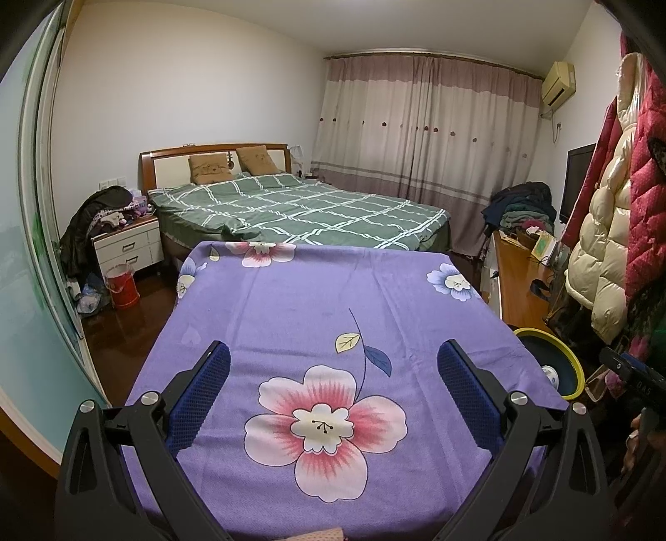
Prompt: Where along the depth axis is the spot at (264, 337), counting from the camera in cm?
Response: 35 centimetres or so.

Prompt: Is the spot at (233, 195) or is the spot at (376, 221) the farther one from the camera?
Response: The spot at (233, 195) is deeper.

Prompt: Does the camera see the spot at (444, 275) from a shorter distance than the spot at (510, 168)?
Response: Yes.

